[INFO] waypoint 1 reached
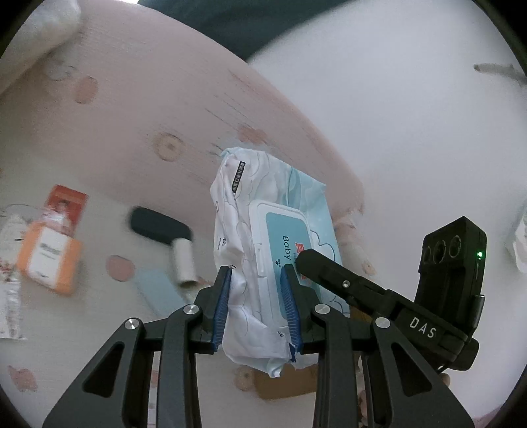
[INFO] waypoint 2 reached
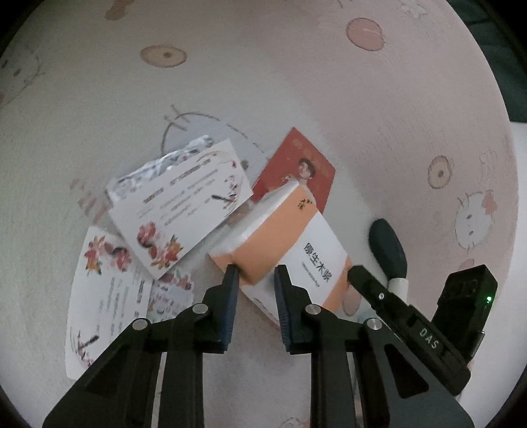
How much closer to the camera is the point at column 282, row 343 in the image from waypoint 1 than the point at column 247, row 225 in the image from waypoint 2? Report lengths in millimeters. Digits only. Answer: 29
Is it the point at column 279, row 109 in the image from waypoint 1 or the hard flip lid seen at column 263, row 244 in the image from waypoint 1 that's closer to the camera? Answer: hard flip lid seen at column 263, row 244 in the image from waypoint 1
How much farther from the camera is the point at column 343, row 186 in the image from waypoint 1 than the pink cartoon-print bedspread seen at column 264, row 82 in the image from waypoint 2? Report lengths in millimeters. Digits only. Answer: 446
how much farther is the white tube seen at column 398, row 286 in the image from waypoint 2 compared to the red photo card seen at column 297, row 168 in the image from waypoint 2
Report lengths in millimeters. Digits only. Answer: 57
